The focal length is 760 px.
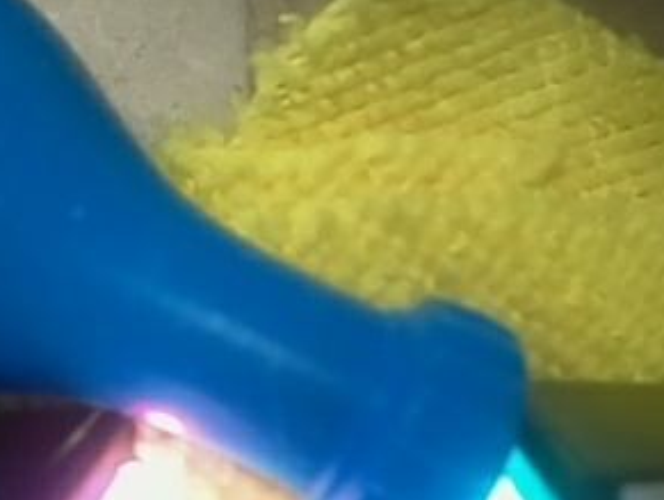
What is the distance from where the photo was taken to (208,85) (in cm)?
7.1

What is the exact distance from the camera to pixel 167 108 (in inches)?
2.80

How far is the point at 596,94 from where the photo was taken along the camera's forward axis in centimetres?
7.3

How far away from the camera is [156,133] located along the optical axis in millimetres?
71

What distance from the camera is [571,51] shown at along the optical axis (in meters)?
0.072

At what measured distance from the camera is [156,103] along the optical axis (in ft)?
0.232

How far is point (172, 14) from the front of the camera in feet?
0.231

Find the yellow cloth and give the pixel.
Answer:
(612, 197)
